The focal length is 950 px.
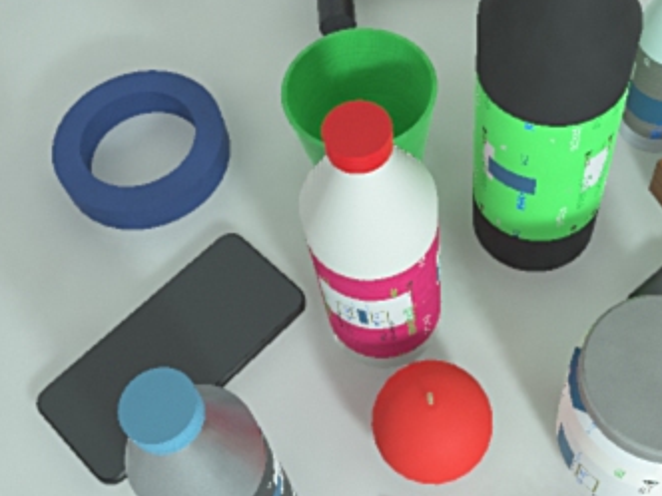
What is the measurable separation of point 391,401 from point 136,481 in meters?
0.14

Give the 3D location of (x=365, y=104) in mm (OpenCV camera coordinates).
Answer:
(15, -62, 408)

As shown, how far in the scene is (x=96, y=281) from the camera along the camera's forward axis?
23.74 inches

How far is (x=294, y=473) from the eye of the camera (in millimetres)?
530

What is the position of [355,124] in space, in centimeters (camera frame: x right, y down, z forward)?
(1.1, -5.3, 40.4)

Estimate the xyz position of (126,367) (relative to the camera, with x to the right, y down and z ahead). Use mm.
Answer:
(-118, 69, 563)

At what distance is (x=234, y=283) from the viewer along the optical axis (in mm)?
581

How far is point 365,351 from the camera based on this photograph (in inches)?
21.06

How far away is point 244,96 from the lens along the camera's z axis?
66.1 cm

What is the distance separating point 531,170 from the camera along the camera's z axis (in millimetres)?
475

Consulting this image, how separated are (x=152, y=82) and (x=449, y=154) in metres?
0.21

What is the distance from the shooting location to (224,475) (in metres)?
0.39

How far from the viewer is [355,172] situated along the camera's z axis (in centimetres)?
40.5

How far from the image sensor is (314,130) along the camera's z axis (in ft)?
1.95
